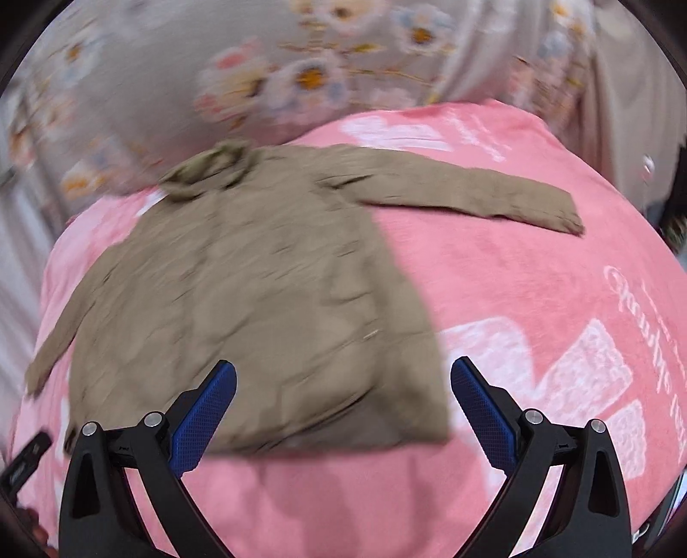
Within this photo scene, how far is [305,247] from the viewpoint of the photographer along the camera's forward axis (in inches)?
10.91

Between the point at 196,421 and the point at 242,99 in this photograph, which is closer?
the point at 196,421

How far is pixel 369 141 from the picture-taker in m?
0.51

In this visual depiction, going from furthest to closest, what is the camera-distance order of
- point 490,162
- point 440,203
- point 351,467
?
point 490,162
point 440,203
point 351,467

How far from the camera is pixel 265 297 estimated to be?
0.24 m

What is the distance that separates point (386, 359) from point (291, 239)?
17.1 cm

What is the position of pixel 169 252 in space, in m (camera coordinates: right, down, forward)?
(-0.262, -0.053, 0.331)

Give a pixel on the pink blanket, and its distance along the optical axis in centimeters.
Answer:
(536, 301), 21.4 centimeters

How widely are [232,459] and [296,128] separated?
68.3 cm

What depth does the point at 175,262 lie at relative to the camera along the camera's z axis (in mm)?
295

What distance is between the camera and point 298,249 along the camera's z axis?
27.7cm

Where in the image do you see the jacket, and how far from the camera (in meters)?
(257, 292), 0.242 meters

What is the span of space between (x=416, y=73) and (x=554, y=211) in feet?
1.64

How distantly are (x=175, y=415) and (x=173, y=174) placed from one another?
1.939ft

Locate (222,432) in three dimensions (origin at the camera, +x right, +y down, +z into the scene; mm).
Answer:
(-90, 106, 159)

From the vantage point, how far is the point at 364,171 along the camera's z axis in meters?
0.37

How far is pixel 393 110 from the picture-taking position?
589mm

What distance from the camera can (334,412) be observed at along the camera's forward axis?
171 millimetres

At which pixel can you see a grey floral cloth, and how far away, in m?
(300, 73), 0.448 m

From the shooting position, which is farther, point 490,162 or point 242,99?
point 242,99
